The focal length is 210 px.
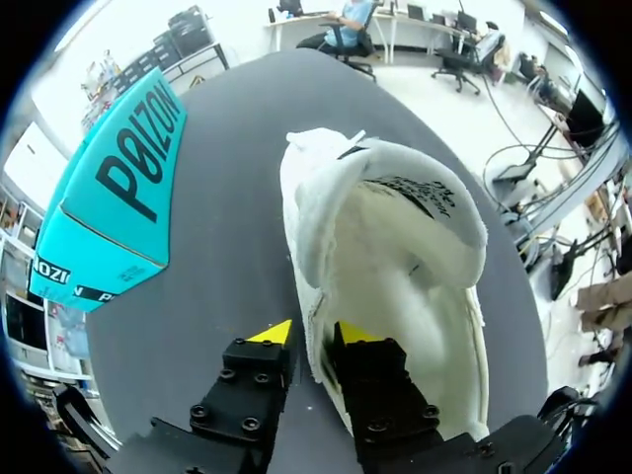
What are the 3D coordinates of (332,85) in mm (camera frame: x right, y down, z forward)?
(30, -296, 312)

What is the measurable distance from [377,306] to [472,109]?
252.6 centimetres

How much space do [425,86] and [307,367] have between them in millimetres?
2606

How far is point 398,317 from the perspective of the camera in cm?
14.2

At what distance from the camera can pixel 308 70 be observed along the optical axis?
357 mm

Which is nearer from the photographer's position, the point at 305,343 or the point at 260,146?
the point at 305,343

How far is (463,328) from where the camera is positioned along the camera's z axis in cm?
11.6

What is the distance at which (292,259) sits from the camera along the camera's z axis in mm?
187

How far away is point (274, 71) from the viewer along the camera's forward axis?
37.8 cm

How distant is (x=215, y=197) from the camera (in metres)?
0.231

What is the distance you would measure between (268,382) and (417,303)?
0.123m

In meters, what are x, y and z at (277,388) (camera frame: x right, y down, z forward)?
(-0.015, 0.055, 0.064)

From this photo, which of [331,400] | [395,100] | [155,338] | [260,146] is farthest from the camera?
[395,100]

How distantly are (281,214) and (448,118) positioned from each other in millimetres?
1996

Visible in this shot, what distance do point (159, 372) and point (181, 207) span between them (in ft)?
0.701

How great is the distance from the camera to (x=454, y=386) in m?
0.107

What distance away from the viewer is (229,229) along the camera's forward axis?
0.210 m

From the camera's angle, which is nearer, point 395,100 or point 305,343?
point 305,343

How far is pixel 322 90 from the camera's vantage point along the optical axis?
12.02 inches

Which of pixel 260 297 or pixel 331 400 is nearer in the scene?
pixel 331 400

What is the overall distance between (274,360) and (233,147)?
0.286m

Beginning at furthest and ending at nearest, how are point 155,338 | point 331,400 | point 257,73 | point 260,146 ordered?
point 257,73
point 260,146
point 155,338
point 331,400

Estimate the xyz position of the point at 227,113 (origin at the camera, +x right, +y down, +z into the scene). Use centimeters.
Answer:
(-16.8, -24.5, 31.3)
